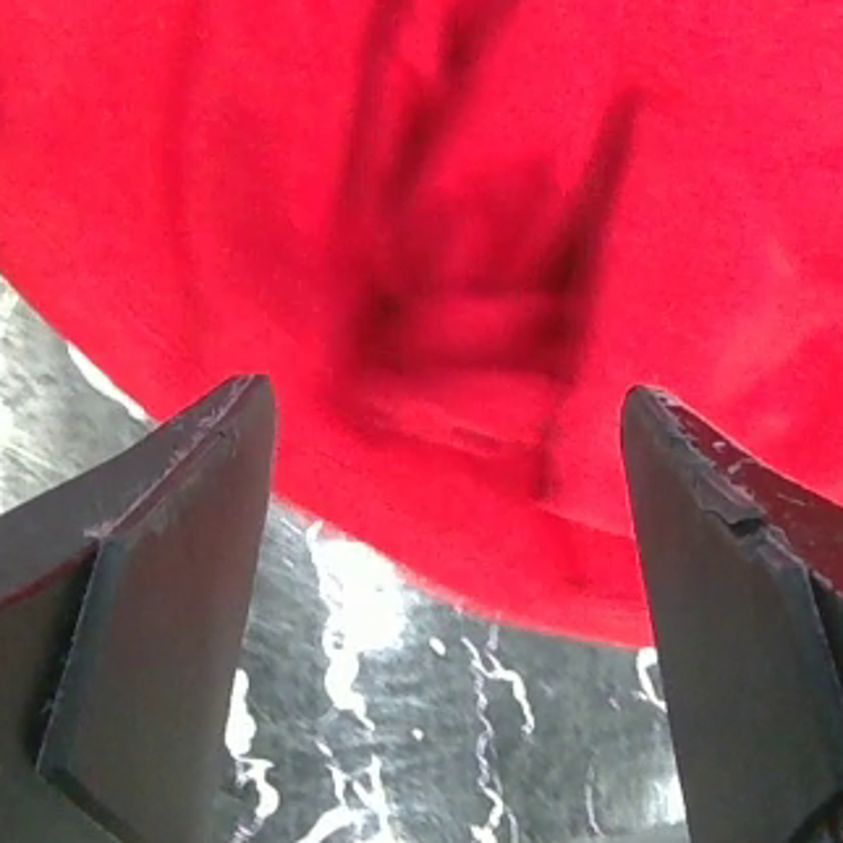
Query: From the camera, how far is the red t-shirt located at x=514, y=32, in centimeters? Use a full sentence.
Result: The red t-shirt sits 28.2 cm from the camera.
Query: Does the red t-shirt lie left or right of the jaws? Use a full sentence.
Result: In the photo, the red t-shirt is found to the right of the gripper.
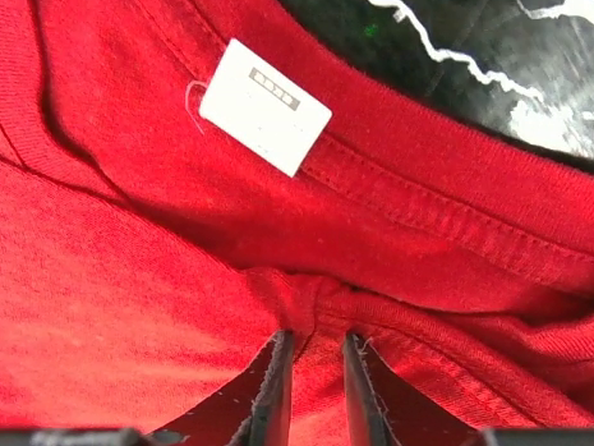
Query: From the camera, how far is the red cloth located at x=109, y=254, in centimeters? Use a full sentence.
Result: The red cloth sits 15.0 cm from the camera.
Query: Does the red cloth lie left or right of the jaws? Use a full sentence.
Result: In the photo, the red cloth is found to the left of the gripper.
